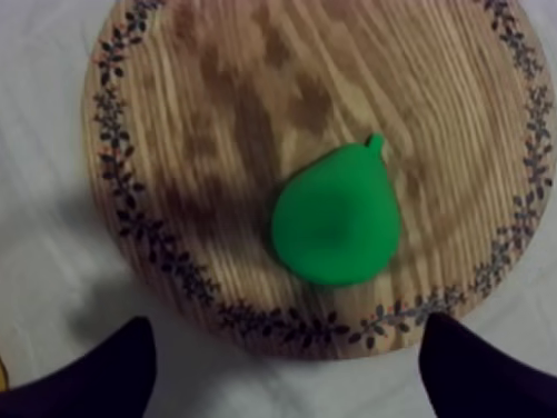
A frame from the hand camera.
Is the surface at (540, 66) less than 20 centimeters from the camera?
No
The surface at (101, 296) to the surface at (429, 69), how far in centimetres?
27.1 centimeters
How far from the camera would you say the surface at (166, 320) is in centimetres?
27.8 centimeters
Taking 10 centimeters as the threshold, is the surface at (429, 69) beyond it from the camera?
Yes
